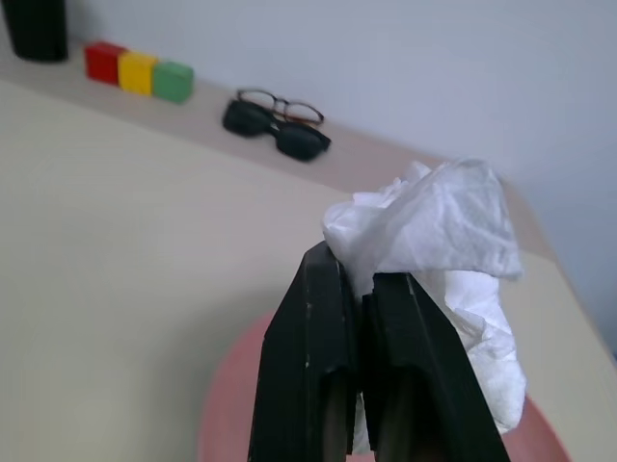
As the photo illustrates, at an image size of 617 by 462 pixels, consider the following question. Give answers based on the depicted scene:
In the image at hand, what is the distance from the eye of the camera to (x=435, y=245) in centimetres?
7.2

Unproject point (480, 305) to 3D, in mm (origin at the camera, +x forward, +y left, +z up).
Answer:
(84, -39, -17)

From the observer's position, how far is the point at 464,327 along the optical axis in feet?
0.275

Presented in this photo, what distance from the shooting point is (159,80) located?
496 millimetres

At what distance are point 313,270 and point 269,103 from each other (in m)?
0.566

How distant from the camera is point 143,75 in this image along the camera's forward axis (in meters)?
0.493

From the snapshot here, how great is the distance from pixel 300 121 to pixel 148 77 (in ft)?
0.706

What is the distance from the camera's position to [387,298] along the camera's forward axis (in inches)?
2.59

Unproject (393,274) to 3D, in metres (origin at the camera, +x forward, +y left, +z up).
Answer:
(0.072, -0.017, -0.009)

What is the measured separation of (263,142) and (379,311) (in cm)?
46.2

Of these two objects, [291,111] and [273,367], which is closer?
[273,367]

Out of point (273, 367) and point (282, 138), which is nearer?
point (273, 367)

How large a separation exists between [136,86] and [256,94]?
177 mm

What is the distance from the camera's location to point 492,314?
0.086 m

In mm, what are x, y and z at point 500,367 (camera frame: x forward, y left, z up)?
(85, -44, -31)

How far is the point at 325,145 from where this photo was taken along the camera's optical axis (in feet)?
1.623

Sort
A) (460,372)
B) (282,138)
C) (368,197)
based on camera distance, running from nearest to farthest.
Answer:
1. (460,372)
2. (368,197)
3. (282,138)

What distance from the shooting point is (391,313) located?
0.063 m

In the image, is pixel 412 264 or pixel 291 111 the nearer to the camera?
pixel 412 264

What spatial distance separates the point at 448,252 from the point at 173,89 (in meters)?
0.511

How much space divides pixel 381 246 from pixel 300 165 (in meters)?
0.415

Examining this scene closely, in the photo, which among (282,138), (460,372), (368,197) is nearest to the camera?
(460,372)

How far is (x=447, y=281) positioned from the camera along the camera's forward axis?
8.1 centimetres
